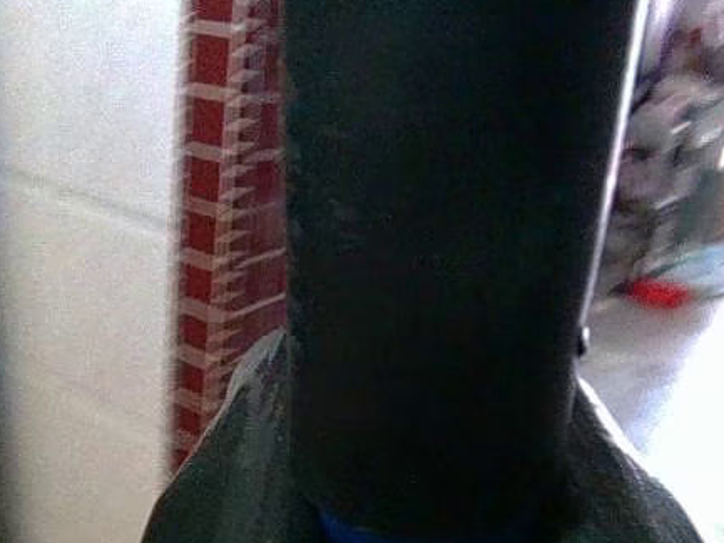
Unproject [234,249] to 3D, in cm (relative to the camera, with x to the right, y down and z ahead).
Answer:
(-10.7, -1.8, 56.3)

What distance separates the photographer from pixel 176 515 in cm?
6.0

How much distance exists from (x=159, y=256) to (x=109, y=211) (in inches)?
2.86

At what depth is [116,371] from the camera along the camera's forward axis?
0.691 meters

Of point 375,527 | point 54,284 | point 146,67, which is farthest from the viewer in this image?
point 54,284

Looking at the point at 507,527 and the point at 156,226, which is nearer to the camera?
the point at 507,527

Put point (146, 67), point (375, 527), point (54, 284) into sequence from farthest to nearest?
point (54, 284), point (146, 67), point (375, 527)

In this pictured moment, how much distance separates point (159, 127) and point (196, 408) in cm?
25.8

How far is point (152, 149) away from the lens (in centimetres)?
57.4

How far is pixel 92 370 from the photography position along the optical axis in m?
0.715

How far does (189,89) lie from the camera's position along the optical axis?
527 mm

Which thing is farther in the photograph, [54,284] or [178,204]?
[54,284]

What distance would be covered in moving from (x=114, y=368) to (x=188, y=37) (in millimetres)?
354

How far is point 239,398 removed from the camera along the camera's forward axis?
0.229ft

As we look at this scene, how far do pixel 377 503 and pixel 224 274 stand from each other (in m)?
0.522

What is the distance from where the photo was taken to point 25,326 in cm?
76.2

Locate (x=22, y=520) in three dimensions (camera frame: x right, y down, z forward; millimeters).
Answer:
(-463, 340, 887)

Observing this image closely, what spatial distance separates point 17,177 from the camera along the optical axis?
2.267ft

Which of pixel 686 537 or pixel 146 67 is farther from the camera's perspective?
pixel 146 67

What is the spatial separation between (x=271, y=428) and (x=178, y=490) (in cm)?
1.0

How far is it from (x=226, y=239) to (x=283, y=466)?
50.5 centimetres

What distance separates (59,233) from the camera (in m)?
0.679

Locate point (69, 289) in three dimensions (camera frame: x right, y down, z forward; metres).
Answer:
(-0.308, 0.019, 0.697)
